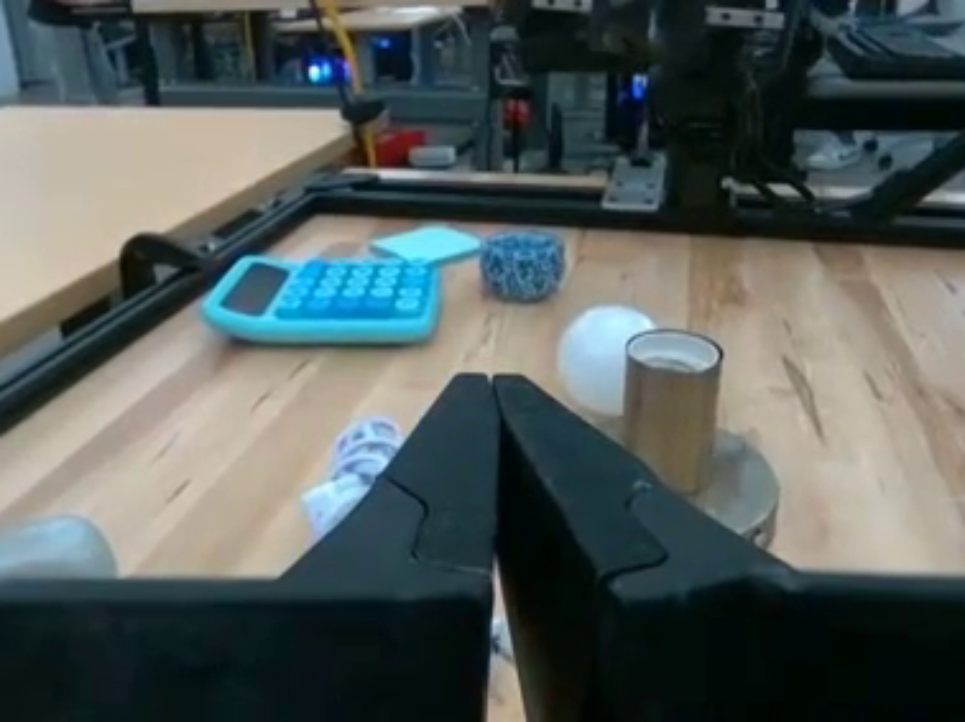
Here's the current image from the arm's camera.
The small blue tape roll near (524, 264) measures 5.7 cm across.
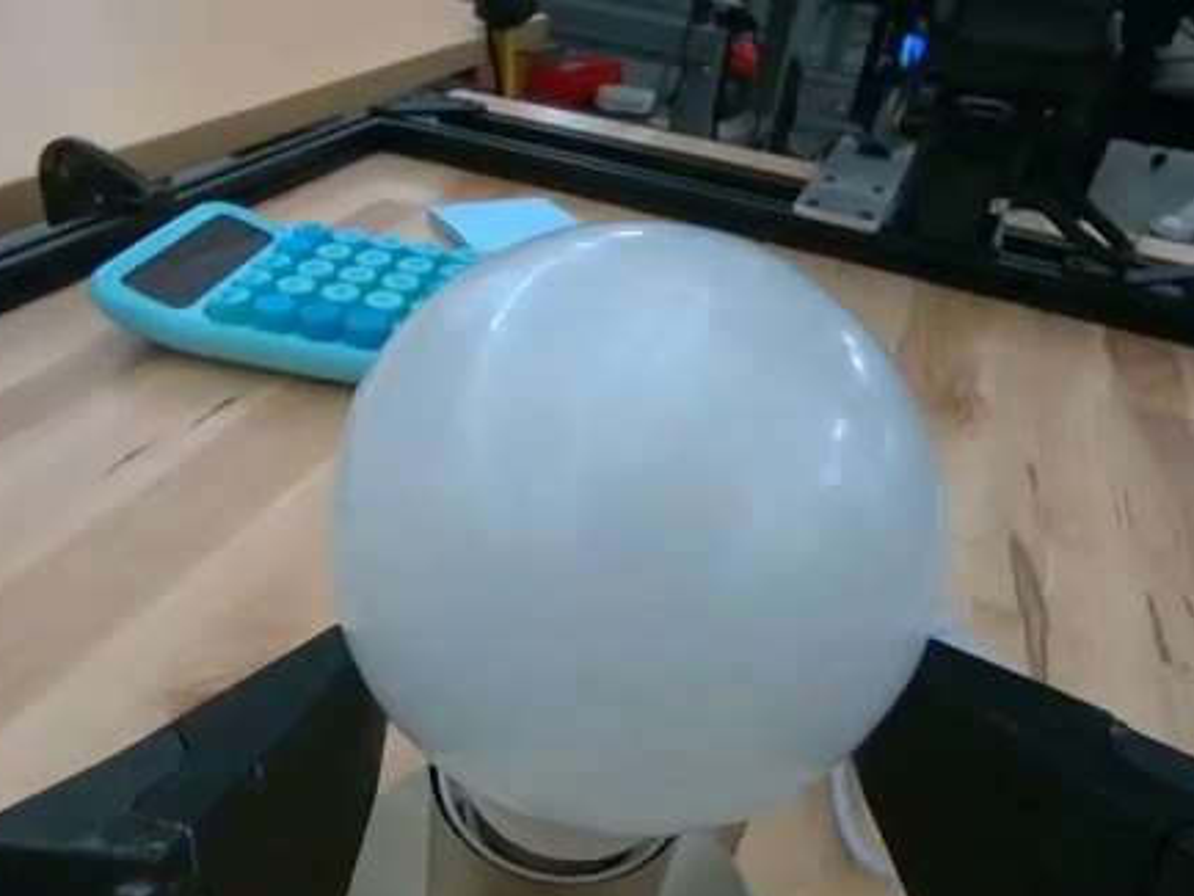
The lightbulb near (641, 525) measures 5.6 cm across.
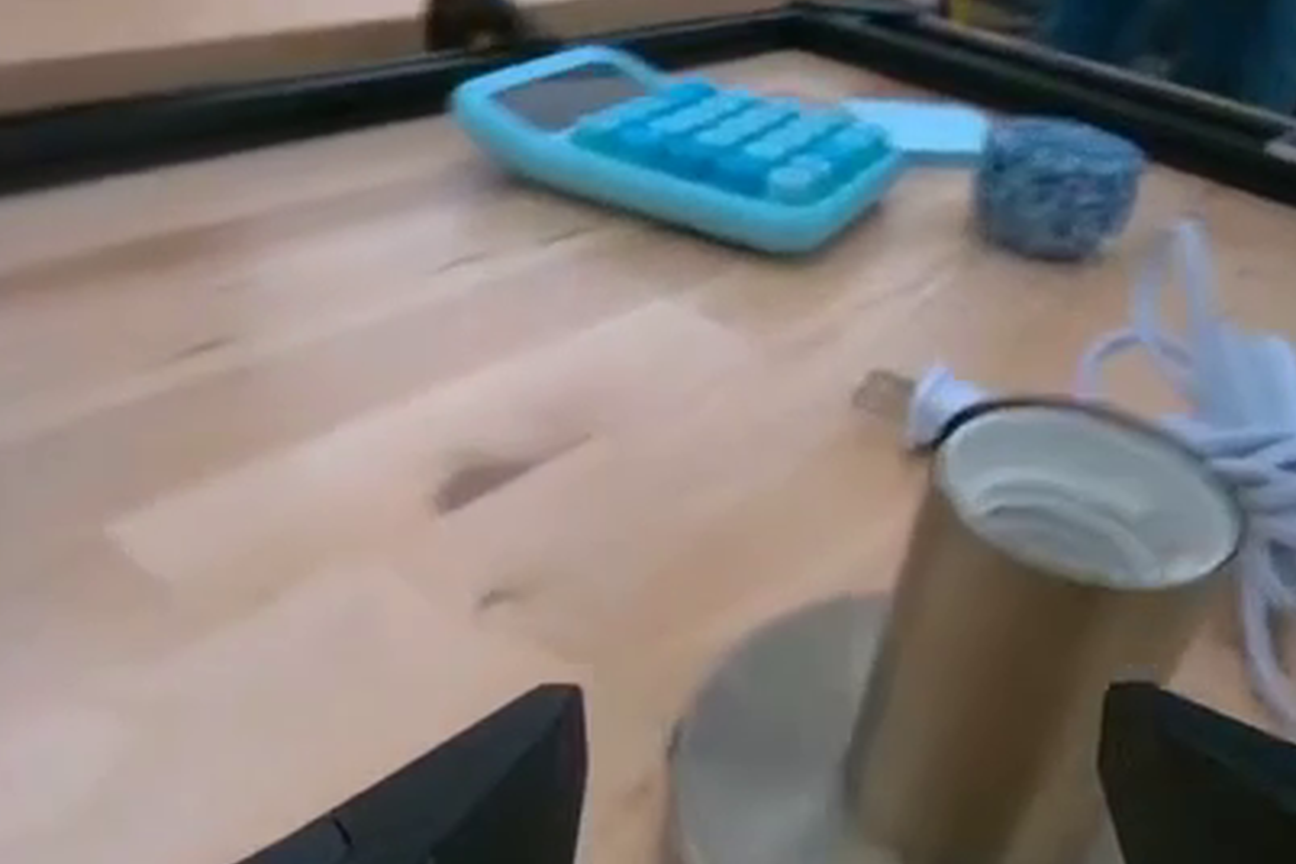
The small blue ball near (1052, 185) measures 5.9 cm across.
